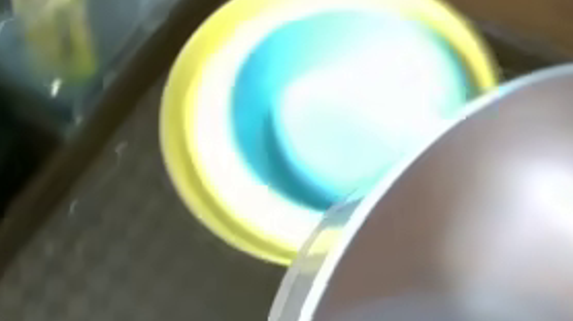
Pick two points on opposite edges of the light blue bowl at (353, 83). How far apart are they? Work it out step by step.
Actual size ≈ 12.6 cm
Opposite edges: (248, 165), (425, 28)
Size in the image = √((425 − 248)² + (165 − 28)²) = 224 px
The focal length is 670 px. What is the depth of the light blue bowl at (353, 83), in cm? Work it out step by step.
Distance = focal length × actual size / size in the image = 670 × 12.6 / 224 = 37.7 cm
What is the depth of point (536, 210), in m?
0.136
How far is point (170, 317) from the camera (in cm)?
35.6
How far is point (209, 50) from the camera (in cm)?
39.8
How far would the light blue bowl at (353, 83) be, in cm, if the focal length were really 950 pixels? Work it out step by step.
Distance = focal length × actual size / size in the image = 950 × 12.6 / 224 = 53.4 cm
